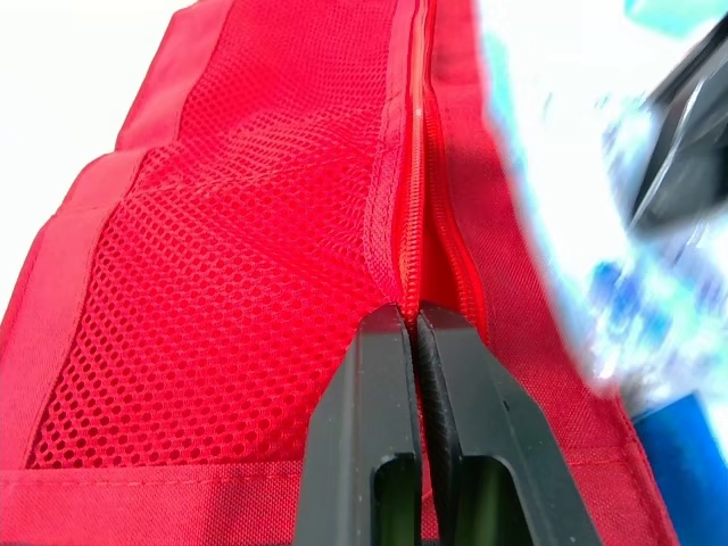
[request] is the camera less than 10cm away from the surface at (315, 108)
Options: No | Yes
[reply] No
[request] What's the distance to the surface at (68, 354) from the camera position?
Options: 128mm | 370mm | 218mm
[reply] 128mm
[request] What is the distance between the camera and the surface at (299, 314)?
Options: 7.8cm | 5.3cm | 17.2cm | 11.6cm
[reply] 11.6cm
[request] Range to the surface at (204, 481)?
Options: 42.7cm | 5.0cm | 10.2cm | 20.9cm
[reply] 10.2cm
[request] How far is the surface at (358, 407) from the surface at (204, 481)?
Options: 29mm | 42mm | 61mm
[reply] 61mm
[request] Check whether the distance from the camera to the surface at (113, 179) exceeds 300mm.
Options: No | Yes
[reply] No
